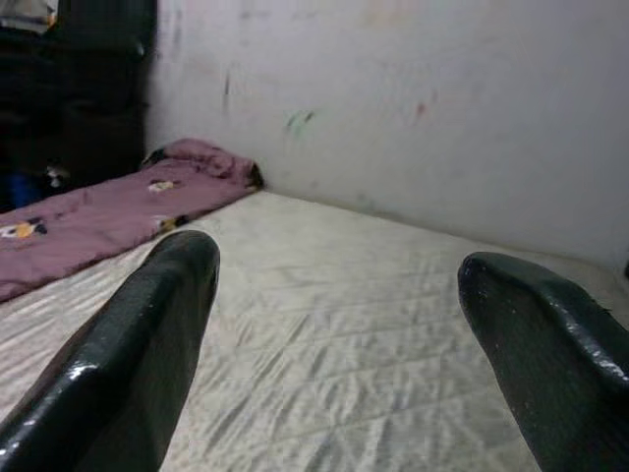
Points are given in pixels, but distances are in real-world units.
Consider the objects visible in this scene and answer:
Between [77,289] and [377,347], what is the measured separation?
2.113ft

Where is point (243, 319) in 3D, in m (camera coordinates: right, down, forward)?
(-0.150, 0.170, 0.818)

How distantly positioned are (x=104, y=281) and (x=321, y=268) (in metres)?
0.510

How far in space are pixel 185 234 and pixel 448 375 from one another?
0.747m

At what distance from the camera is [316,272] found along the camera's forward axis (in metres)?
1.028

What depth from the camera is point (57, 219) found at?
3.640 ft

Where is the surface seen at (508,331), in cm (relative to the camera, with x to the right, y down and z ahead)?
(3.9, 2.0, 8.2)

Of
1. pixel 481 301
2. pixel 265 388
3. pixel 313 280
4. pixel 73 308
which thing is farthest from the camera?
pixel 313 280

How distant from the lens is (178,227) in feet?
3.911

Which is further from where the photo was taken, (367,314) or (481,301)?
(367,314)

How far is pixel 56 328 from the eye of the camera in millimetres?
741

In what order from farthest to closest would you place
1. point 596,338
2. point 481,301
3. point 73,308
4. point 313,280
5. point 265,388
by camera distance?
point 313,280 → point 73,308 → point 265,388 → point 481,301 → point 596,338

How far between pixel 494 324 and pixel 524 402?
17mm

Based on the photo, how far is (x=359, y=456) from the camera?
0.565 m

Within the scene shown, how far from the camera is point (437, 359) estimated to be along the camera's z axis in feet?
2.547

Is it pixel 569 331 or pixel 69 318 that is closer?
pixel 569 331

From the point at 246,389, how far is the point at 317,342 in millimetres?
178

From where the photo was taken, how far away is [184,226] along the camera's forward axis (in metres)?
1.202

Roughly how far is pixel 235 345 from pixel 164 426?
0.702m

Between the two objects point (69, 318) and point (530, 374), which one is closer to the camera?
point (530, 374)

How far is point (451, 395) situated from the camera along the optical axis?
694 millimetres

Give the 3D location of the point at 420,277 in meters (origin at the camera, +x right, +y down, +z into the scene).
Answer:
(0.273, 0.112, 1.065)

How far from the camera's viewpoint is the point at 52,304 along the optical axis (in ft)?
2.639
